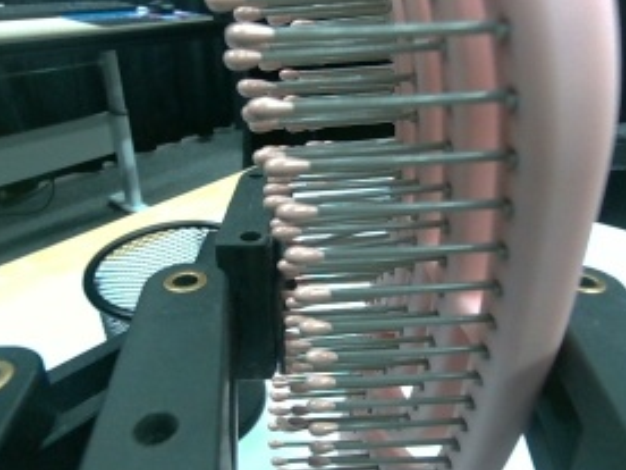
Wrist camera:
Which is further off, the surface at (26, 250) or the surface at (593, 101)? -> My answer is the surface at (26, 250).
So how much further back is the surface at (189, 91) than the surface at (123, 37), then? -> by 1.20 meters
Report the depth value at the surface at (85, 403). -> About 0.07 meters.
